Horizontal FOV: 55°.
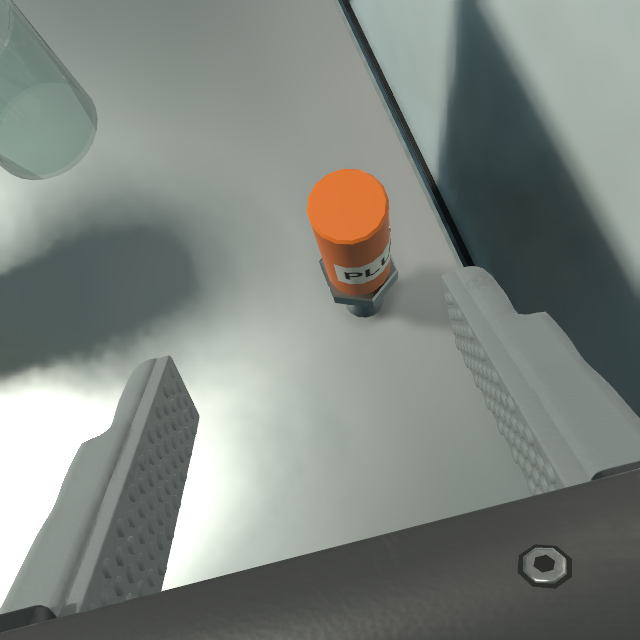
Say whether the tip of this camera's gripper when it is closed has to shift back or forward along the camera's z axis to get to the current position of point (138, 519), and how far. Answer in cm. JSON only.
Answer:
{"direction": "back", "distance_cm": 4.4}

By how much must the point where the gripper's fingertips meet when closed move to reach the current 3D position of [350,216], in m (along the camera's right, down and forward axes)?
(0.012, -0.042, 0.053)

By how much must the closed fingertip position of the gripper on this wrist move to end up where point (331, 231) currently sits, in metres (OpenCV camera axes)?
(0.005, -0.037, 0.052)

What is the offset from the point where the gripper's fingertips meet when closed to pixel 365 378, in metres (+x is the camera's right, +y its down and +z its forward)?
(0.024, 0.022, 0.153)

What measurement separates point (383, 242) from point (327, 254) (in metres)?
0.02

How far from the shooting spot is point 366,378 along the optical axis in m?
0.31

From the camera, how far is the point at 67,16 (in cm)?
38.4

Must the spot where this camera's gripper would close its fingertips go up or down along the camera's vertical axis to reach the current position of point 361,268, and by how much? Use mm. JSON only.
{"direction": "up", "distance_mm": 26}

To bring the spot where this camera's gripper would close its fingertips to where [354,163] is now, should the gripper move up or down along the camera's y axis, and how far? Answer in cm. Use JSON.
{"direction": "up", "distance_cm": 9.3}

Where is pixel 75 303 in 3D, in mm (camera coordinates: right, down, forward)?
(-134, -9, 335)

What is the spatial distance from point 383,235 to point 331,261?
0.02m

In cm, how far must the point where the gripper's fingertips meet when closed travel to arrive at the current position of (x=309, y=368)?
15.9

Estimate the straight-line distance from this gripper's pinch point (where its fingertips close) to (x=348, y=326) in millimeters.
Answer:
162

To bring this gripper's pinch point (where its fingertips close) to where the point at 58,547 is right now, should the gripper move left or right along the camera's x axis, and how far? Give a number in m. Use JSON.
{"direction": "left", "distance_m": 0.040}

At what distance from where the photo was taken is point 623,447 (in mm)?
81

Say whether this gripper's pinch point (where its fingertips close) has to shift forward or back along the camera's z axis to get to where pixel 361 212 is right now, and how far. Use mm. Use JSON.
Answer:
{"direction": "forward", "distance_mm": 53}

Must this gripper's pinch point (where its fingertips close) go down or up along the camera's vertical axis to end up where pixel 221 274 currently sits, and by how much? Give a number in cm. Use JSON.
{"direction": "up", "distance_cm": 3.2}

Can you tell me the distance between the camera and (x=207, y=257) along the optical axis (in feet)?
1.09

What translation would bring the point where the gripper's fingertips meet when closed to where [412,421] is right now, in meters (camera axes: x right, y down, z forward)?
(0.046, 0.042, 0.146)

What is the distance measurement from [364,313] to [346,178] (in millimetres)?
107
